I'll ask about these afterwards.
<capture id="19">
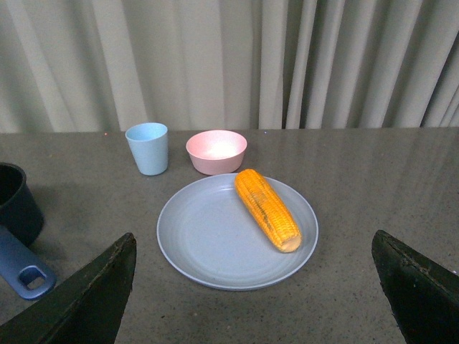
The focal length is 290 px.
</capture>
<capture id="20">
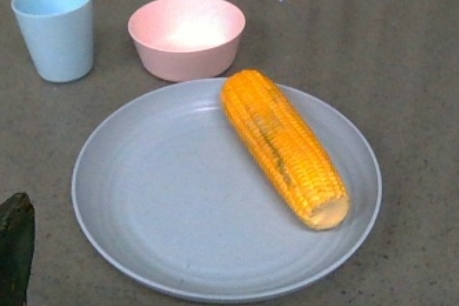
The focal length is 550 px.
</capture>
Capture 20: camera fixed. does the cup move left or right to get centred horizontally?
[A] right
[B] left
A
